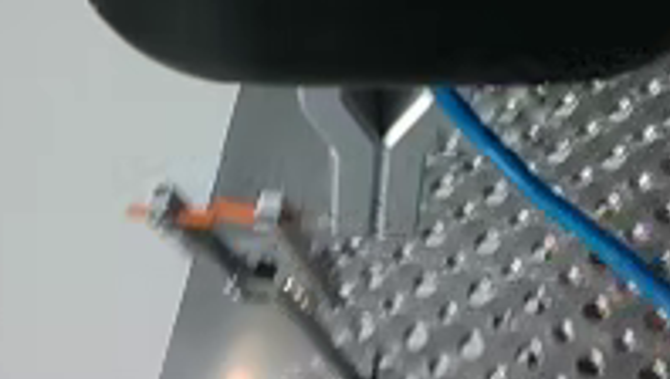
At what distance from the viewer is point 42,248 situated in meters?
0.437

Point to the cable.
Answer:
[654, 296]

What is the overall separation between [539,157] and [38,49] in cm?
24.3

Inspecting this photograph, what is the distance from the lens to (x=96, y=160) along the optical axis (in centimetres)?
44.9

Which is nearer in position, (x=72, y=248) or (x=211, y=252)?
(x=211, y=252)

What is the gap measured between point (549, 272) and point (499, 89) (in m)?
0.078

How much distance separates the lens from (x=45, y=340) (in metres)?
0.421

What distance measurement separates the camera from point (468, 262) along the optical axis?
0.377 meters

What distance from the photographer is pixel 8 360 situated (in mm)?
421

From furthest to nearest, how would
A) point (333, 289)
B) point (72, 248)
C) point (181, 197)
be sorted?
point (72, 248)
point (333, 289)
point (181, 197)

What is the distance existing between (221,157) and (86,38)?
0.110 metres

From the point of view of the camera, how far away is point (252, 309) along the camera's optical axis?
0.387 m

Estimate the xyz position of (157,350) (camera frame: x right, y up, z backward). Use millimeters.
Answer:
(-71, -64, -407)

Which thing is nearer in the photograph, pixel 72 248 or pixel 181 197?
pixel 181 197

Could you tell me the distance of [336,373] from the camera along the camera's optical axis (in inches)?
13.81

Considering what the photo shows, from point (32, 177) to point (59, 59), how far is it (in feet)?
0.201

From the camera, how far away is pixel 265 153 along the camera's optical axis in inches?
16.28

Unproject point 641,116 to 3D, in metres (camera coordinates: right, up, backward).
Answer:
(0.114, 0.027, -0.389)
